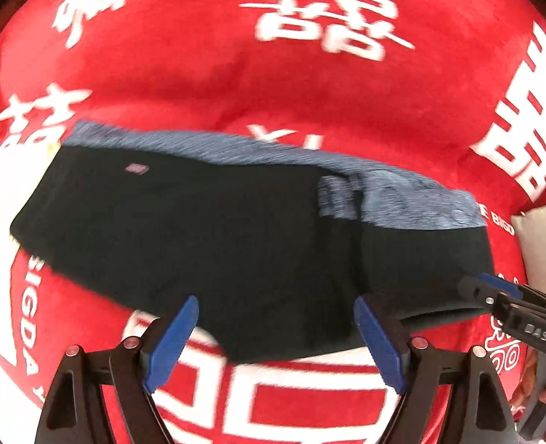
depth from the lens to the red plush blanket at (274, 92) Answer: approx. 0.261 meters
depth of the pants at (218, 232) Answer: approx. 0.196 meters
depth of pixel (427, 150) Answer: approx. 0.285 meters
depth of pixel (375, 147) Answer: approx. 0.289 meters
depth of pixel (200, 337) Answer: approx. 0.172 meters
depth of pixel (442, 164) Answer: approx. 0.293 meters
